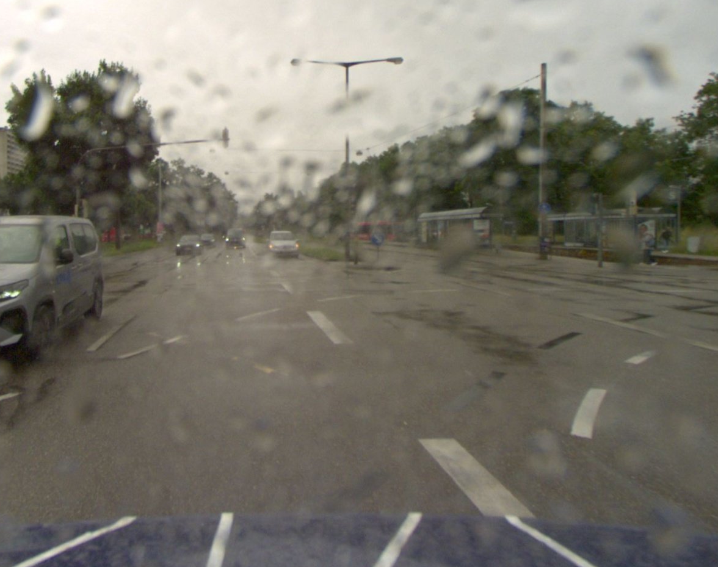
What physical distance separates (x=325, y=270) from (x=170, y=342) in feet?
49.1

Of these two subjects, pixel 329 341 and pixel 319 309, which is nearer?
pixel 329 341

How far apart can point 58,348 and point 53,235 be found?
162cm

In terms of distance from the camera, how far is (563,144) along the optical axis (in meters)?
76.1

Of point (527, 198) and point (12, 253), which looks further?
point (527, 198)

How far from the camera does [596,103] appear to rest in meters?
88.4

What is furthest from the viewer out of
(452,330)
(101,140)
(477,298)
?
(101,140)

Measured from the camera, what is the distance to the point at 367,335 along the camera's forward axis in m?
8.92

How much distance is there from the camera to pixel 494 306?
12.7 m

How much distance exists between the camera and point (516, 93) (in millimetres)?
73278

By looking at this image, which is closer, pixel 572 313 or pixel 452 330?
pixel 452 330

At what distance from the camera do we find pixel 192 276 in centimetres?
1997

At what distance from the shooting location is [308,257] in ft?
113

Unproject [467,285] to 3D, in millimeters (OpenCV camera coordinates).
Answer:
(2900, -1, 17788)

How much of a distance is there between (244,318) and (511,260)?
2527 cm

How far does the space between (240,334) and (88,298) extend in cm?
252

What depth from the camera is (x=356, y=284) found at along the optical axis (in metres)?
17.3

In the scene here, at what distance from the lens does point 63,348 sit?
730cm

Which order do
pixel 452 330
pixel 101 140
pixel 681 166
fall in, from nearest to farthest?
pixel 452 330, pixel 101 140, pixel 681 166

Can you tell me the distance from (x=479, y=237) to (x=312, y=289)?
91.8 feet

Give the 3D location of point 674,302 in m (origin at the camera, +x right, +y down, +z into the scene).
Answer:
(6.84, 0.34, 14.85)

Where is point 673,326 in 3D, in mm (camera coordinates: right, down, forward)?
(5059, 668, 11085)

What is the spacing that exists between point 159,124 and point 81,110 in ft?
23.7
